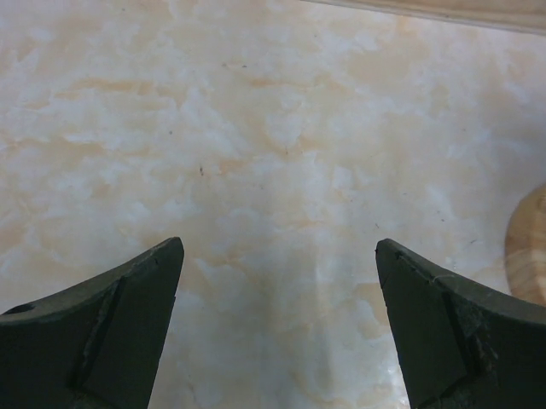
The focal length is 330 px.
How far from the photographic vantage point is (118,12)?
0.249 meters

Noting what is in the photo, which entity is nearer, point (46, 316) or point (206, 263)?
point (46, 316)

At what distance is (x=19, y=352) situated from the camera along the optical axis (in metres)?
0.057

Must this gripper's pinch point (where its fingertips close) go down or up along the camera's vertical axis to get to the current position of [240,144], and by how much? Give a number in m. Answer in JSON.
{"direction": "up", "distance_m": 0.058}

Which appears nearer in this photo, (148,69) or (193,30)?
(148,69)

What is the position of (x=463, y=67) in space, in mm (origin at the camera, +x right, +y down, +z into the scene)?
(153, -113, 271)

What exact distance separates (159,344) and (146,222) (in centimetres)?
8.2

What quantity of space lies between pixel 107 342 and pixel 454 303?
8.9 centimetres

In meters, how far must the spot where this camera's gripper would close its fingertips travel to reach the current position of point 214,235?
0.053

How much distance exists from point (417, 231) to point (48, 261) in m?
0.209

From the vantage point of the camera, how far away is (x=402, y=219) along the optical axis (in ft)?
0.678

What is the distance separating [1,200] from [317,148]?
0.611 feet

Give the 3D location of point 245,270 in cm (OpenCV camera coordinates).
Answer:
(-1.7, 3.6, 18.2)

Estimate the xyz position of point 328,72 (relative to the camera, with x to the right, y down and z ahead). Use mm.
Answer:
(38, -100, 250)

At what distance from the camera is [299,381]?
163 millimetres

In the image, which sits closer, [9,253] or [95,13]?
[9,253]

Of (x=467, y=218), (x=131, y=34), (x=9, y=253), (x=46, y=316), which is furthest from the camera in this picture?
(x=131, y=34)

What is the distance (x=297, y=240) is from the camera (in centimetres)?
19.3

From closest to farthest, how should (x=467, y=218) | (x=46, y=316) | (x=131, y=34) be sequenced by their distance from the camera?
(x=46, y=316), (x=467, y=218), (x=131, y=34)

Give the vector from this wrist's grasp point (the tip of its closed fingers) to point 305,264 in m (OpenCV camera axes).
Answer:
(0.015, 0.014, 0.038)

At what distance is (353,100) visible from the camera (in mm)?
242

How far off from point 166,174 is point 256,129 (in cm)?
6.5

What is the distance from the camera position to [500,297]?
3.28 inches

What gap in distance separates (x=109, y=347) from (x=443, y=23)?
1.125 feet

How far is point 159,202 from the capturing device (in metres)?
0.192

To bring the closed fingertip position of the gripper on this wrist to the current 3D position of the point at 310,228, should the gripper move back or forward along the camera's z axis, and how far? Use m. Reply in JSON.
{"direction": "forward", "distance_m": 0.047}

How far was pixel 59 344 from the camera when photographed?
0.067 m
